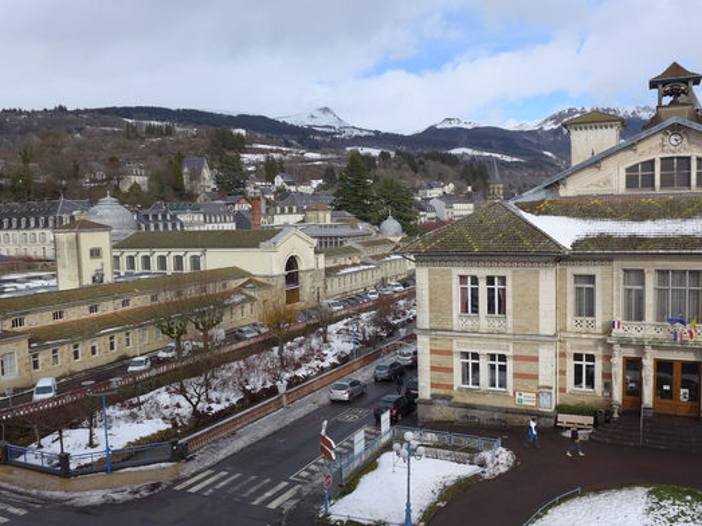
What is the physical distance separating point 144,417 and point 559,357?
24.2 metres

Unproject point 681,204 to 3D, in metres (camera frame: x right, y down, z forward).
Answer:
(15.98, -2.82, 28.74)

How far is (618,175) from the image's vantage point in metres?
30.8

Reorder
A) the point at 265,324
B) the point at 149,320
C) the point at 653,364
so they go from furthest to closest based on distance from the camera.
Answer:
1. the point at 265,324
2. the point at 149,320
3. the point at 653,364

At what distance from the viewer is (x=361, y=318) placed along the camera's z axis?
62.3 meters

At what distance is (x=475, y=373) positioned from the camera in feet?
99.9

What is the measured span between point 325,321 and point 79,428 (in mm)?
24665

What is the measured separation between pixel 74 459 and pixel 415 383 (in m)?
20.1

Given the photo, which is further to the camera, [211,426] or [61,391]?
[61,391]

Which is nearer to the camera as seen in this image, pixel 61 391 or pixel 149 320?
pixel 61 391

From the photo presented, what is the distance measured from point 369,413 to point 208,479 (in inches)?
479

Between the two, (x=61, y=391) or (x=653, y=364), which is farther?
(x=61, y=391)

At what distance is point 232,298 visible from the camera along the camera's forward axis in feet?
203

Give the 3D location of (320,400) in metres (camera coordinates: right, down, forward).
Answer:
(-2.02, 9.08, 40.15)

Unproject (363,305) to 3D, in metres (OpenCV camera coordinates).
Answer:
(1.49, 5.14, 73.56)

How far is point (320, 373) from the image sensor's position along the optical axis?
1851 inches

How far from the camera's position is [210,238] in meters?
73.9

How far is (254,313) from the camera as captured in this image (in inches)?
2576

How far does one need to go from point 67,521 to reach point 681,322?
26948 millimetres

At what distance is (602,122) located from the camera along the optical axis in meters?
37.0

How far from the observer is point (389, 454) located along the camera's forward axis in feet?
91.2

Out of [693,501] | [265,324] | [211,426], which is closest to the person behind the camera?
[693,501]

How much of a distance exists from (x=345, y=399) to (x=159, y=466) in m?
13.3
